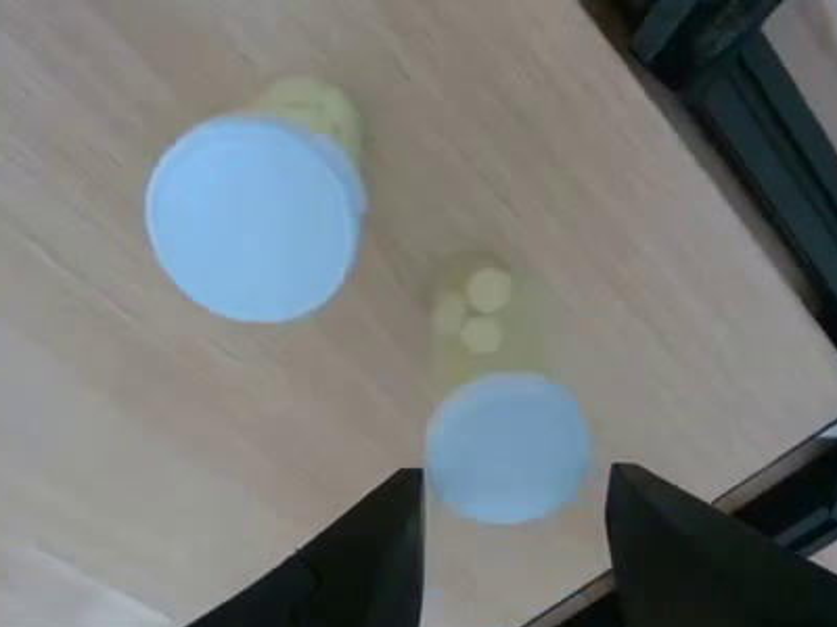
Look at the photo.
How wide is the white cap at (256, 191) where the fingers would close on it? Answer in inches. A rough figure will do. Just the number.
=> 1
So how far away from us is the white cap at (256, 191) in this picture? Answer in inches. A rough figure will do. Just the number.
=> 3
